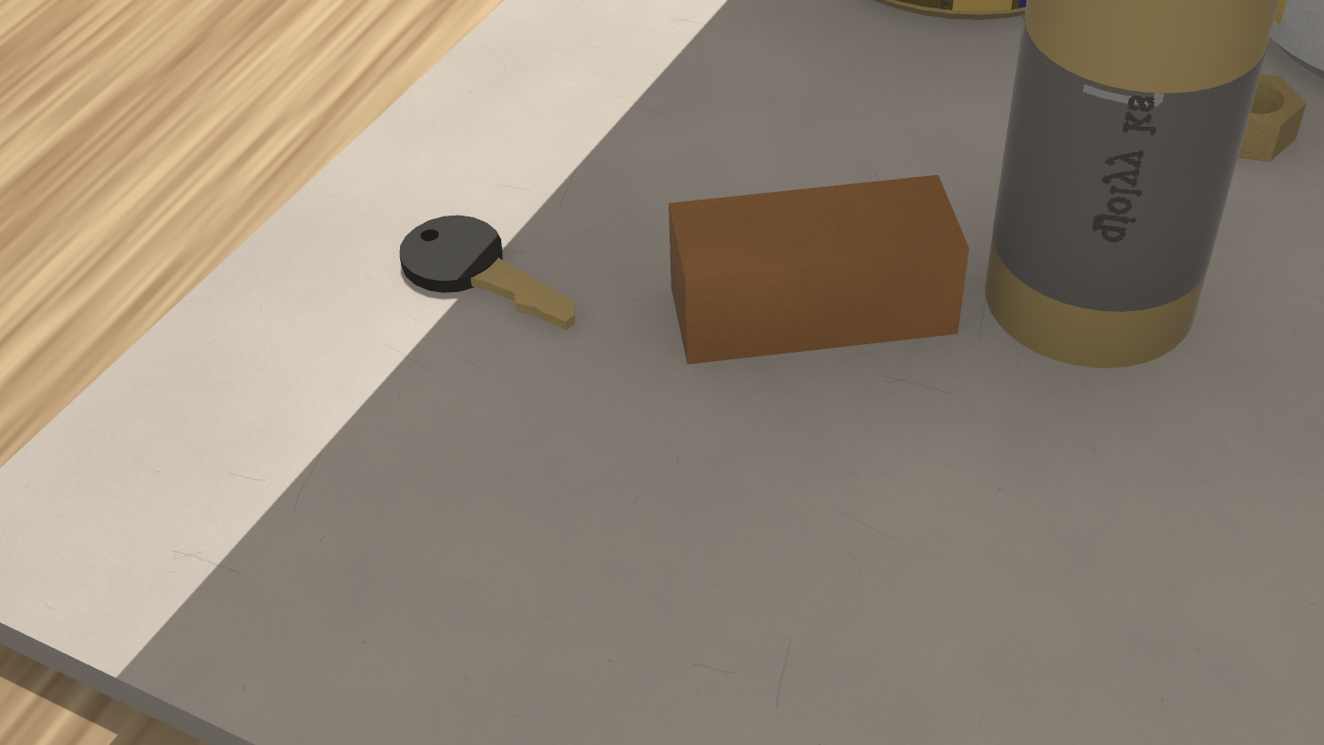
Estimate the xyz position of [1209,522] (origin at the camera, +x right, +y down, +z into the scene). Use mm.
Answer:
(98, 27, 295)

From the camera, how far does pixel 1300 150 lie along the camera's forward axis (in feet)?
1.22

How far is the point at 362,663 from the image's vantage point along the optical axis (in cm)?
27.8

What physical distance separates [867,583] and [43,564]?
14.7cm

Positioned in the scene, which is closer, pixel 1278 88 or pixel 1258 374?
pixel 1258 374

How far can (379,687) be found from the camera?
0.27 metres

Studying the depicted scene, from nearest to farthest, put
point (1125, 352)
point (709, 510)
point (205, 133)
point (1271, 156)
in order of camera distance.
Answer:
point (709, 510), point (1125, 352), point (1271, 156), point (205, 133)

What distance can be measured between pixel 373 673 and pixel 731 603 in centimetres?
6.2

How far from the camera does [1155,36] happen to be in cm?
27.1

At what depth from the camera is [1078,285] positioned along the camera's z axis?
12.23 inches

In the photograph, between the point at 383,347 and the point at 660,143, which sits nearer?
the point at 383,347

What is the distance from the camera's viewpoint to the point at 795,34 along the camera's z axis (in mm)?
412

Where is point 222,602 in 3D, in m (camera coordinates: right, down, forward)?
(-0.077, 0.040, 0.288)

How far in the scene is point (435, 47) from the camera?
0.43m

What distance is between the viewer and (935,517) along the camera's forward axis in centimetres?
29.7

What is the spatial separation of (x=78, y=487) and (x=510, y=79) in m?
0.15

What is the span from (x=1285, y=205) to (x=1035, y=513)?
0.362ft
